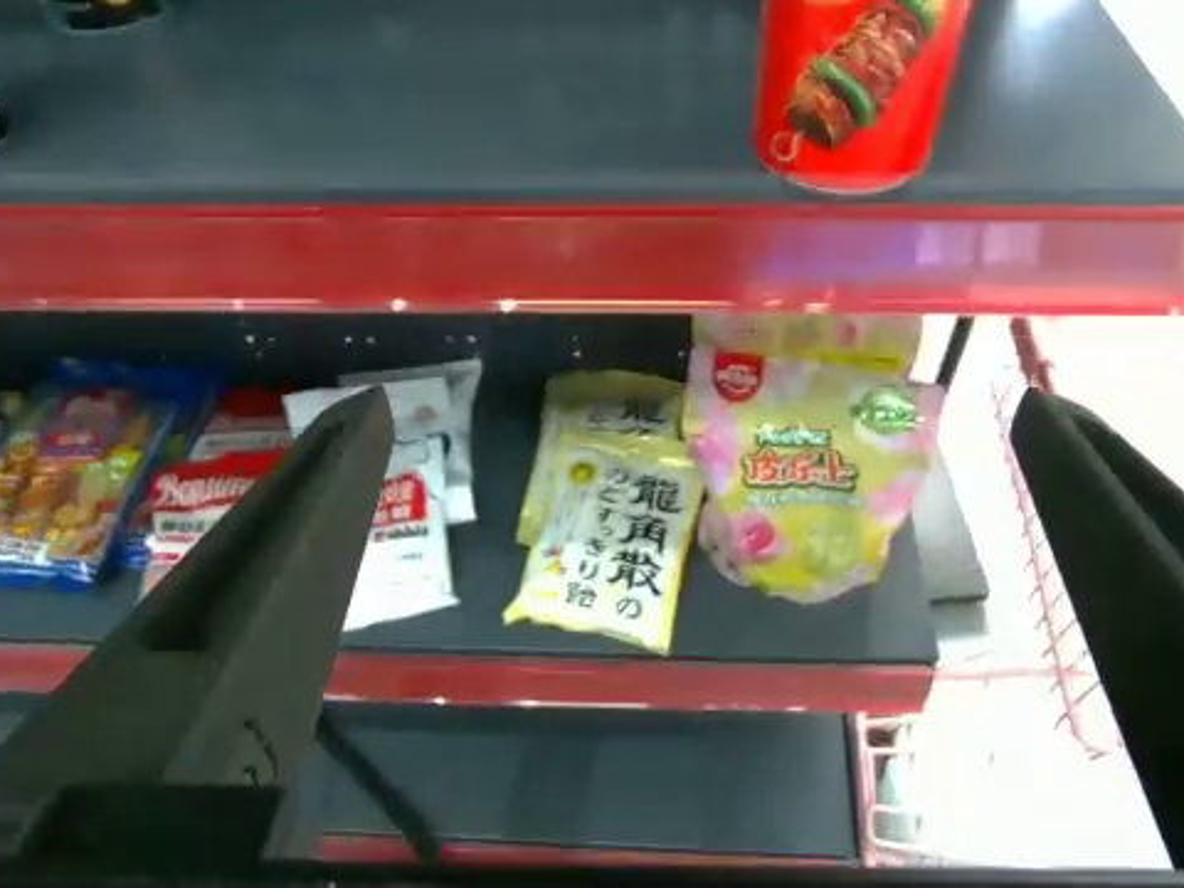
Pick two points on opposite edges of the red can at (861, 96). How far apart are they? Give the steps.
Physical span ≈ 6.1 cm
Edge pixels: (760, 96), (945, 96)
Span in pixels = 945 - 760 = 185 px
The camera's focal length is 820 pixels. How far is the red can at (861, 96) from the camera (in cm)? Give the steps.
Depth = focal length × physical span / span in pixels = 820 × 6.1 / 185 = 27.0 cm
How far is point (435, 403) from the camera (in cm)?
72.2
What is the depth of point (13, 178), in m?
0.31
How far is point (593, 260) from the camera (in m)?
0.30
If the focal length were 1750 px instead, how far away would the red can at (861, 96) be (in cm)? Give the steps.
Depth = focal length × physical span / span in pixels = 1750 × 6.1 / 185 = 57.7 cm
